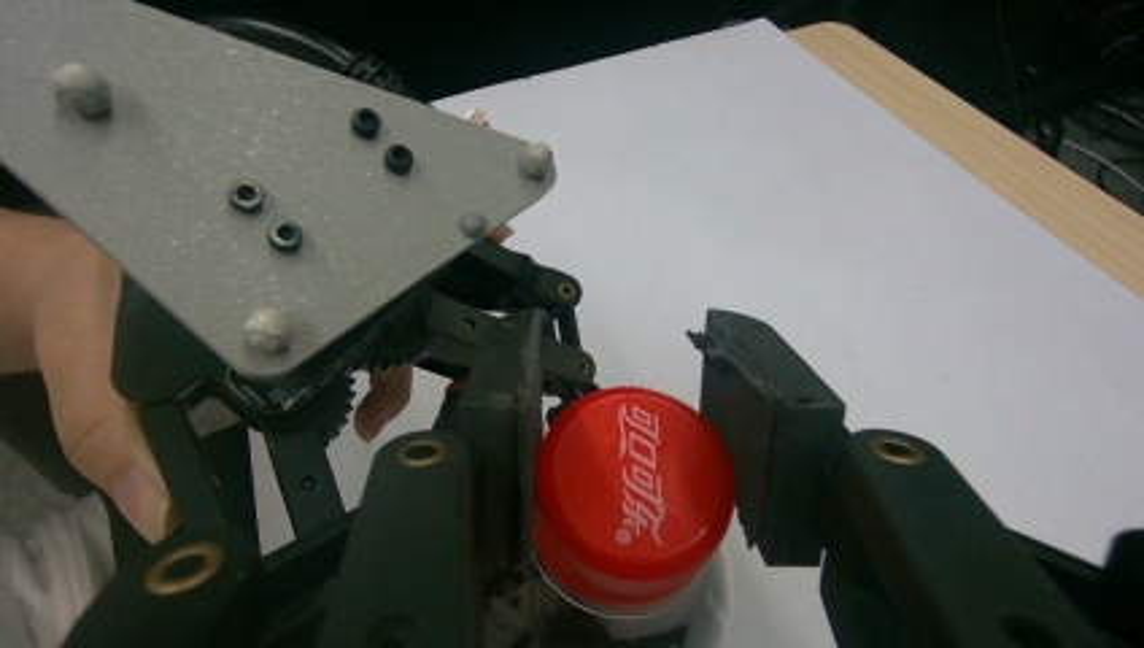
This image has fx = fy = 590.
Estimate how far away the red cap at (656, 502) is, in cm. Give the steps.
Real size ≈ 2.7 cm
Edges: (535, 502), (732, 502)
Apparent size = 732 - 535 = 197 px
Distance from the camera = focal length * real size / apparent size = 590 * 2.7 / 197 = 8.1 cm
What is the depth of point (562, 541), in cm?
7.6
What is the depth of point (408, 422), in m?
0.307
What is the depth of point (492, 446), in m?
0.072
